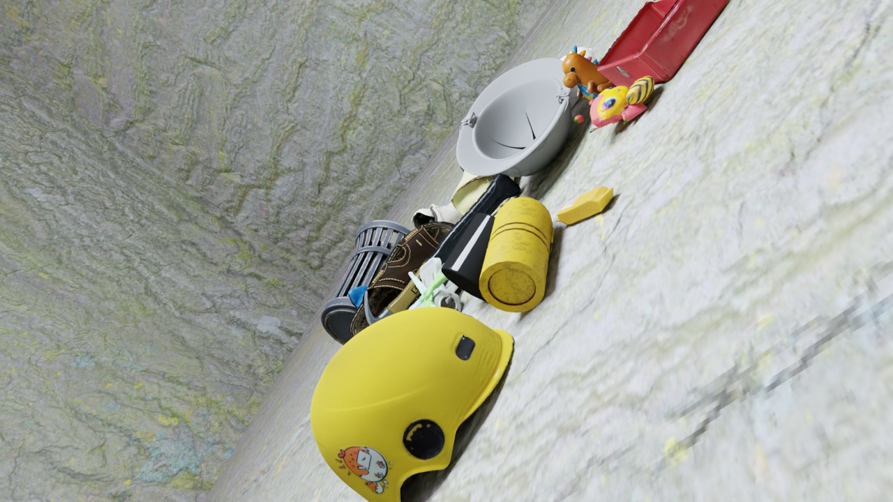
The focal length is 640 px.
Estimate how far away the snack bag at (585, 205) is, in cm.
70.6
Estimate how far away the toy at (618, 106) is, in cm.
78.4
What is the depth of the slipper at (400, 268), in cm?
110.1
